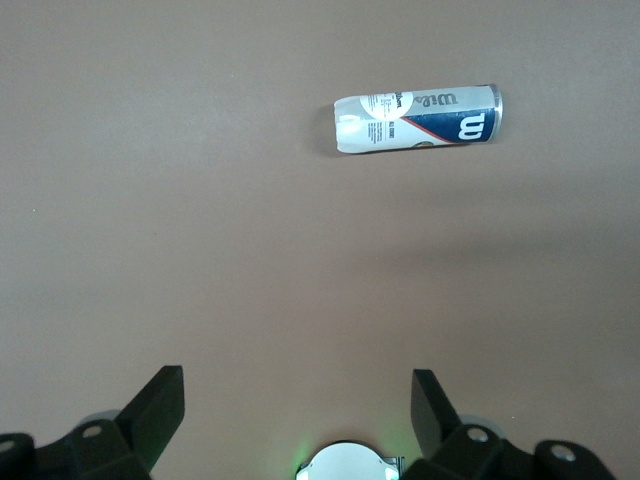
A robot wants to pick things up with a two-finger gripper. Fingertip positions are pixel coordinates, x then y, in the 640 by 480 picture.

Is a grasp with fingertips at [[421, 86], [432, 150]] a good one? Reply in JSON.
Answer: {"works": true}

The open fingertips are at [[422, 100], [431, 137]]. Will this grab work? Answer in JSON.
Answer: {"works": false, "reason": "too_narrow"}

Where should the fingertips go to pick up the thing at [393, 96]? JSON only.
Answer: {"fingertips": [[413, 85], [415, 153]]}

